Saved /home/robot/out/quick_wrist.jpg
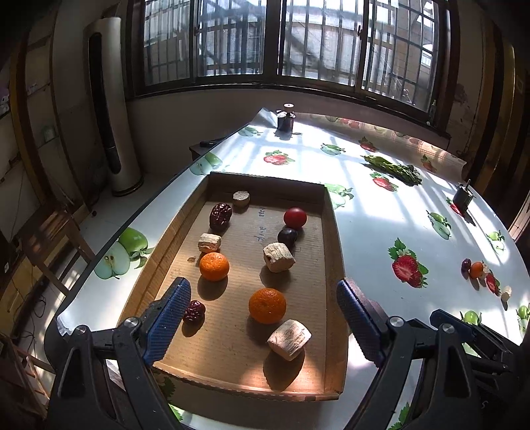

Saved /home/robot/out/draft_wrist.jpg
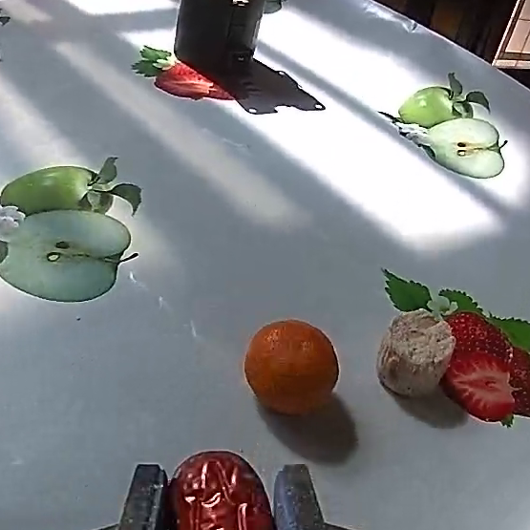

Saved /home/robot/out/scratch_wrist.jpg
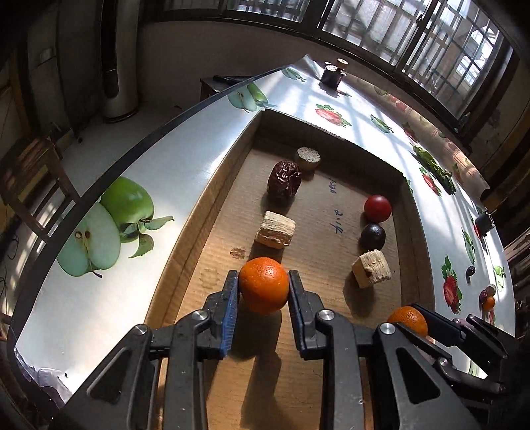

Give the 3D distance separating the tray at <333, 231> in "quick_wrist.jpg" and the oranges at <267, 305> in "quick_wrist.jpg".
5.1 inches.
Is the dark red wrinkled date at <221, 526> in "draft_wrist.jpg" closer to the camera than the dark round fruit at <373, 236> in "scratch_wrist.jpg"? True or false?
True.
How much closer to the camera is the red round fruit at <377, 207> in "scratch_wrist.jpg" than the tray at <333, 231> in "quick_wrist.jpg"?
2.7 inches.
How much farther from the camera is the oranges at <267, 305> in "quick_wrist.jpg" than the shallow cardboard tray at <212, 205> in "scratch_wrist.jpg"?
1.2 inches.
